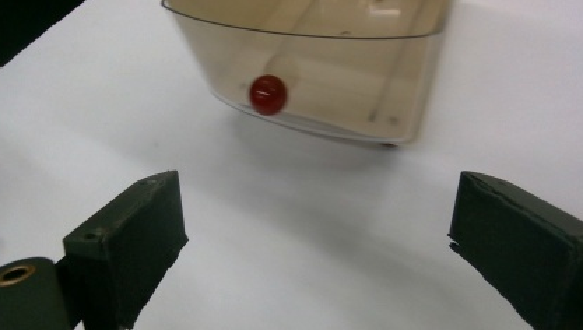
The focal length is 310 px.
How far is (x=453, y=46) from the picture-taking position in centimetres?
20.0

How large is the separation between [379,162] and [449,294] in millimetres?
70

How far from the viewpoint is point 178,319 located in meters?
0.144

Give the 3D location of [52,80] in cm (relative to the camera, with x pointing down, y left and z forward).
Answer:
(-7.7, 21.7, 27.3)

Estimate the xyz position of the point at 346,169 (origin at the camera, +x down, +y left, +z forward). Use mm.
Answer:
(3, -30, 168)

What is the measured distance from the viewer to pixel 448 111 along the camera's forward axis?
6.90 inches

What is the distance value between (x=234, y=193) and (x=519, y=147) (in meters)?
0.153

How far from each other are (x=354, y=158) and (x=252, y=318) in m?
0.096

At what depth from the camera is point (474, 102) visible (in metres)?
0.174

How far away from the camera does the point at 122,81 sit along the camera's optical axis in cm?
25.3

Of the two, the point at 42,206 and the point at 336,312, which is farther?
the point at 42,206

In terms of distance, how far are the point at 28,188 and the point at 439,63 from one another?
0.289 m

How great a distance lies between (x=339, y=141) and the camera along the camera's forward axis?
0.179m

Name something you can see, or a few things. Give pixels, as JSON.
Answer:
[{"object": "translucent brown drawer", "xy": [346, 74]}, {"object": "red knob", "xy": [267, 94]}]

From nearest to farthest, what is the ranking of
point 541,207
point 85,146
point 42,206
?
point 541,207 → point 42,206 → point 85,146

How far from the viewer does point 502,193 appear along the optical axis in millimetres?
75

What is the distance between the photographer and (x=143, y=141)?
211mm

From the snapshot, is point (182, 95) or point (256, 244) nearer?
point (256, 244)
